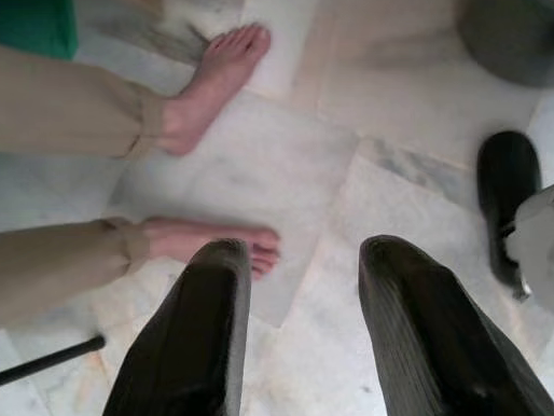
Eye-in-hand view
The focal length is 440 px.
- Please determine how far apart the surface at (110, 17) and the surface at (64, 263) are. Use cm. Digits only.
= 48
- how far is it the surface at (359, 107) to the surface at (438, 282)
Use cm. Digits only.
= 58
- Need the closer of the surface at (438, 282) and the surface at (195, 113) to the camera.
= surface at (438, 282)
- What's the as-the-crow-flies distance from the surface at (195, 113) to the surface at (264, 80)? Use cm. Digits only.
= 12
